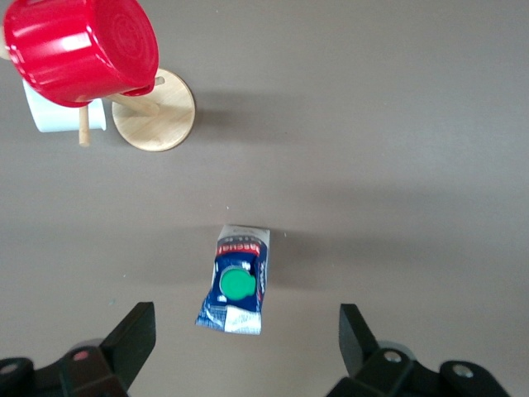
- To reach the cup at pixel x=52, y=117, what x, y, z offset in centimeters should be added to the fingertip position? Axes are the camera's: x right, y up, z backward.
= (-21.9, 15.2, -17.6)
